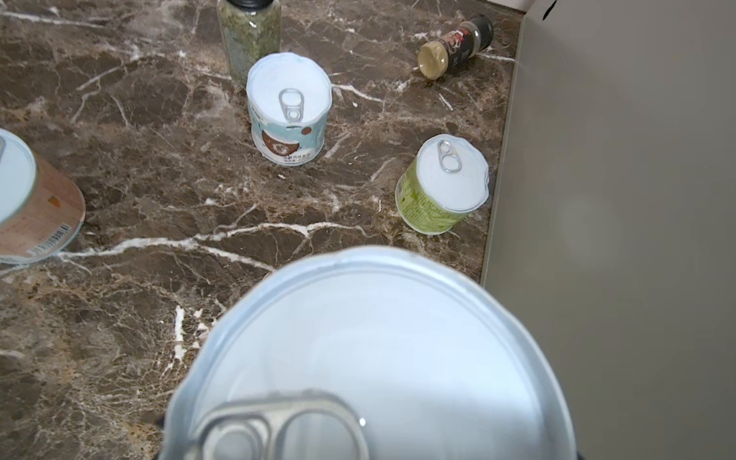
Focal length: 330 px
What depth does the camera see the silver-lidded tin @ (x=370, y=359) at? Report lengths in cm. Roughly is fine. Return JSON.
=> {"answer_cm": 8}
From this vantage point, how far off is the spot at pixel (x=203, y=165)? Report lengths in cm. Roughly is fine. Return JSON.
=> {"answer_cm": 31}
Now determine: the spot at pixel (x=639, y=203) or the spot at pixel (x=12, y=258), which is farther from the camera? Return JSON.
=> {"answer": "spot at pixel (x=12, y=258)"}
is the spot at pixel (x=84, y=178) closer than 20 cm to the camera
Return JSON.
=> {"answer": false}
how much further is the spot at pixel (x=314, y=193) than the spot at pixel (x=581, y=130) from the cam
Report lengths in cm. Roughly is fine. Return JSON.
=> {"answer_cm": 6}
